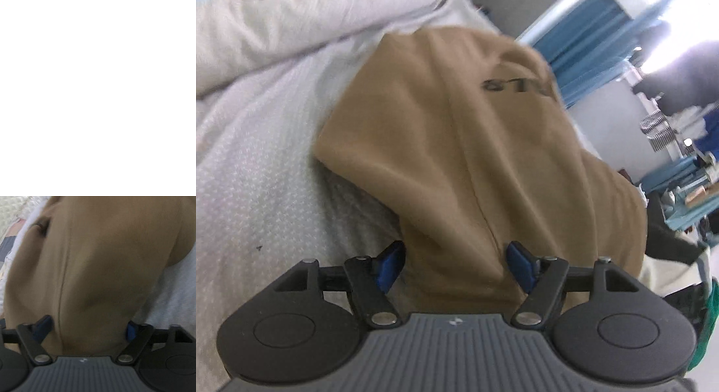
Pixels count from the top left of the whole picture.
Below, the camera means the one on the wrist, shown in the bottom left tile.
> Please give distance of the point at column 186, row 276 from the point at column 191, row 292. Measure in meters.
roughly 0.017 m
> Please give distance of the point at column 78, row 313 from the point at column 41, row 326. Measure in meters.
roughly 0.031 m
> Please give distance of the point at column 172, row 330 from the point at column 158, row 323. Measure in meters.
roughly 0.038 m
